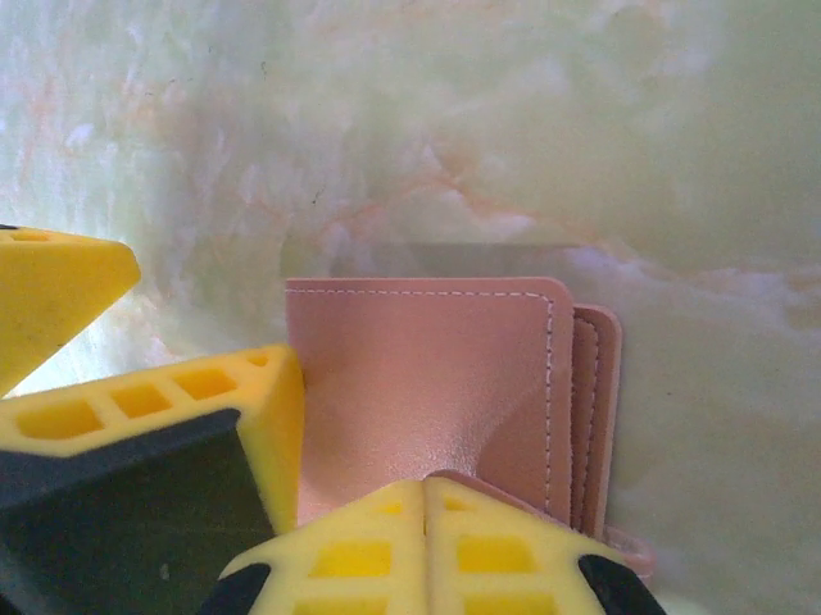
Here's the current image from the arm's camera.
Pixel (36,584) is 7 cm above the table.
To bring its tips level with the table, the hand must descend 2 cm.
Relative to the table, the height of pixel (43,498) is 7 cm.
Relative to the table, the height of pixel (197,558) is 5 cm.
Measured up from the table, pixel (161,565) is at 6 cm.
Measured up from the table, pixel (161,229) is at 0 cm.
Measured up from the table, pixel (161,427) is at 6 cm.
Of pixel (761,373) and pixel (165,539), pixel (761,373) is lower.
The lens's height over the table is 9 cm.
